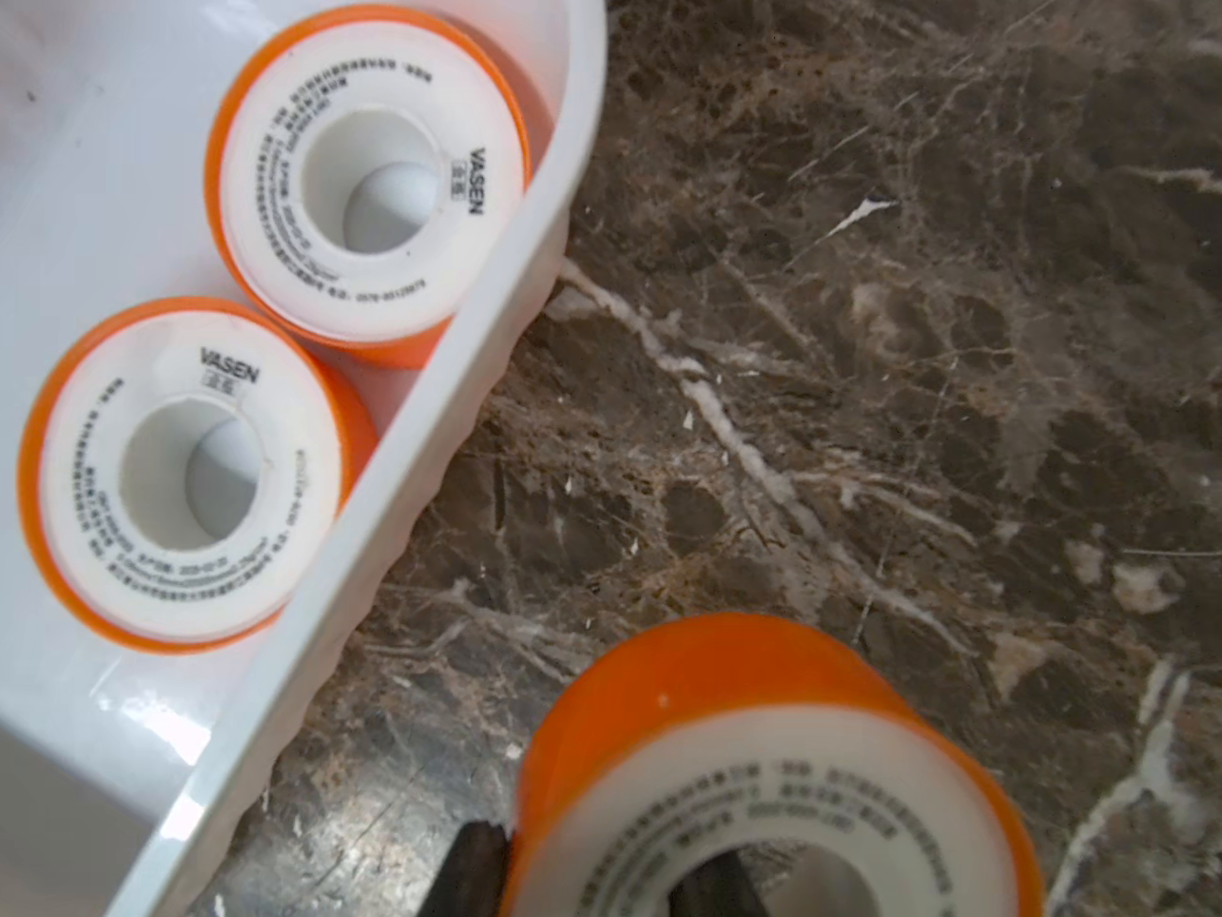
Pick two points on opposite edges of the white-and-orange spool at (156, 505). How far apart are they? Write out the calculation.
Real size ≈ 7.2 cm
Edge pixels: (85, 623), (269, 320)
Apparent size = √((269 − 85)² + (623 − 320)²) = 354 px
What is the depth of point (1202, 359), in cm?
16.0
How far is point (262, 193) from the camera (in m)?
0.14
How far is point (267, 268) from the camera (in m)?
0.14
